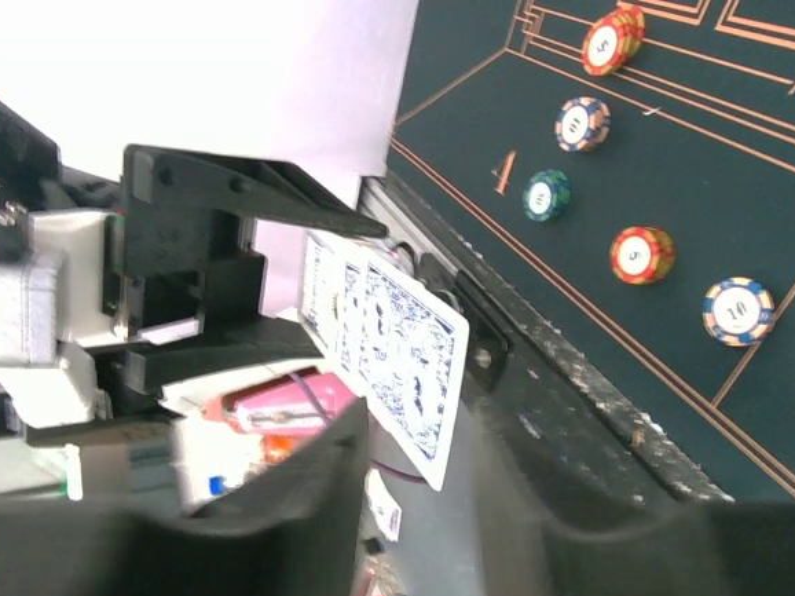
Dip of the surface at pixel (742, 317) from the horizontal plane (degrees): 2 deg
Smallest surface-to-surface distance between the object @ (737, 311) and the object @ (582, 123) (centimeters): 15.2 cm
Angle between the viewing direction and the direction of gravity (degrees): 64 deg
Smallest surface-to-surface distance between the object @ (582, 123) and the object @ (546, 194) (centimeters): 2.7 cm
